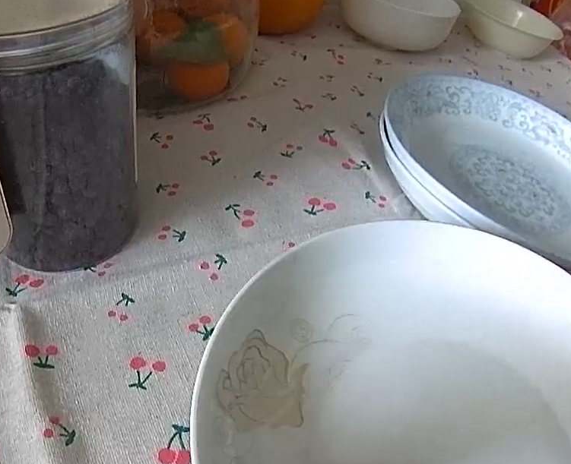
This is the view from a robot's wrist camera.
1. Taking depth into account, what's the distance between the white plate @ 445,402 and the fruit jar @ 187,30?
0.258 m.
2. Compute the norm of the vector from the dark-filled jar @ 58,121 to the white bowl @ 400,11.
0.332 m.
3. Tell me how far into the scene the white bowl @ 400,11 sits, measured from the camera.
0.438 m.
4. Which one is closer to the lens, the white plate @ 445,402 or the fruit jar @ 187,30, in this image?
The white plate.
